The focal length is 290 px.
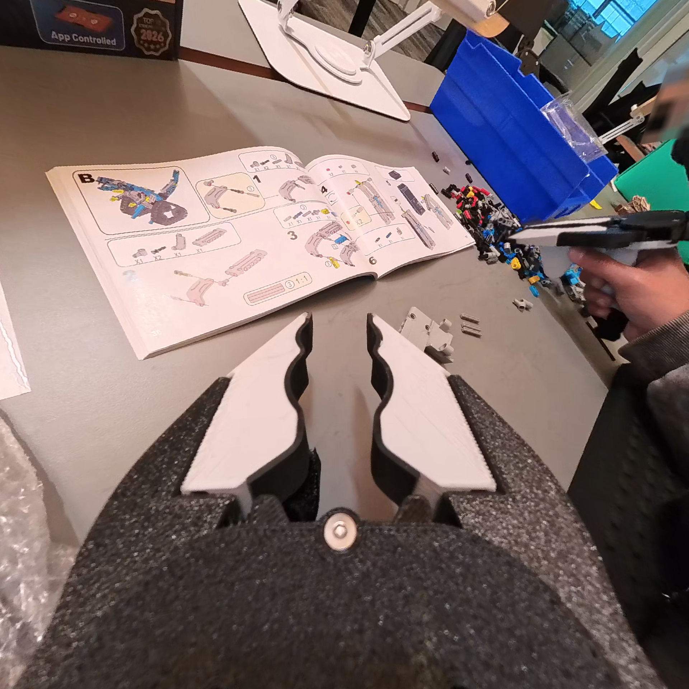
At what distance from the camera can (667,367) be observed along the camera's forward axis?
0.32 metres

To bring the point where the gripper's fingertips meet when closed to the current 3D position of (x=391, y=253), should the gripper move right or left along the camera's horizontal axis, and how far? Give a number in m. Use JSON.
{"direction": "right", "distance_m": 0.042}

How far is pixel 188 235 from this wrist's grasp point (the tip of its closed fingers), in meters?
0.12

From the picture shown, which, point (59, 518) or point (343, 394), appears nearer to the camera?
point (59, 518)

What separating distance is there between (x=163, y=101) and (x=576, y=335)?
51.1 cm

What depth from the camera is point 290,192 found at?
0.22 meters

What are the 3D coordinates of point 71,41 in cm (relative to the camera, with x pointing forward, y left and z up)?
(20.2, 19.1, 21.2)

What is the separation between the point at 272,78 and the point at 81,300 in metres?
0.32

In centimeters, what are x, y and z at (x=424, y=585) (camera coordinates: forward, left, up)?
(4.5, -1.3, -3.8)

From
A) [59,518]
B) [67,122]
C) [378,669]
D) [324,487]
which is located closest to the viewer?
[378,669]

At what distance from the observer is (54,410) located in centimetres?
12.3

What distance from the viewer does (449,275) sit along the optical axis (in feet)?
1.01

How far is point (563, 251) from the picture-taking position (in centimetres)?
34.4

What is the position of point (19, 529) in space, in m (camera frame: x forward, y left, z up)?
(0.087, 0.098, -0.056)

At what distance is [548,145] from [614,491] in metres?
0.43

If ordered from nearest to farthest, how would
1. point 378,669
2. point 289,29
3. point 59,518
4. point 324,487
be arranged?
point 378,669 → point 59,518 → point 324,487 → point 289,29

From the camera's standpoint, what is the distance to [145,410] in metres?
0.14

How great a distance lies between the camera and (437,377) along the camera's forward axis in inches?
3.69

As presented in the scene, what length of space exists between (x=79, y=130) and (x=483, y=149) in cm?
51.2

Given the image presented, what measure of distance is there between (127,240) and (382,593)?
0.663 ft

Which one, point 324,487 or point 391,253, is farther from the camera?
point 391,253

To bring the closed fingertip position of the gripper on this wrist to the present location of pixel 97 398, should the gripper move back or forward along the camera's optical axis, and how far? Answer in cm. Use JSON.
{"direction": "back", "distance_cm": 2.2}

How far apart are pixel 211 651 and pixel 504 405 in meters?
0.27

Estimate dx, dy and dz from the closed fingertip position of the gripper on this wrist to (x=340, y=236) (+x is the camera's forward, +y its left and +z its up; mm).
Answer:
(71, 3, 69)

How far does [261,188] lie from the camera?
0.693ft

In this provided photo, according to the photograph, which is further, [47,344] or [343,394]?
[343,394]

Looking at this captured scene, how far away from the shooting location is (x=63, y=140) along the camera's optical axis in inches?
6.94
